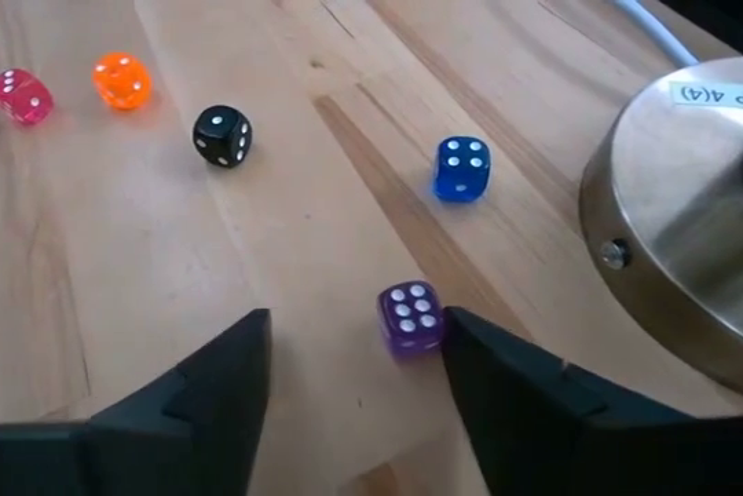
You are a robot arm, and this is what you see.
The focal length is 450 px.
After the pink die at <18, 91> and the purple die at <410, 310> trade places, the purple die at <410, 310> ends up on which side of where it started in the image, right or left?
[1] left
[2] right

[1] left

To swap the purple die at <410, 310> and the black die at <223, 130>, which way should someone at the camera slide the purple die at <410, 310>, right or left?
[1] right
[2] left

[2] left

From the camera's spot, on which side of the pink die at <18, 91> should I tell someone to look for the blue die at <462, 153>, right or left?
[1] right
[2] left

[1] right

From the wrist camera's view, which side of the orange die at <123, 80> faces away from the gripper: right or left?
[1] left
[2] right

[1] left

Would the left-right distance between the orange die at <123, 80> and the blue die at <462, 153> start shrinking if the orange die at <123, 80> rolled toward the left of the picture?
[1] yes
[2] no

[2] no

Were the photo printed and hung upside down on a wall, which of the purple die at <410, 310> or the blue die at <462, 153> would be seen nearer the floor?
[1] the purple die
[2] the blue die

[2] the blue die

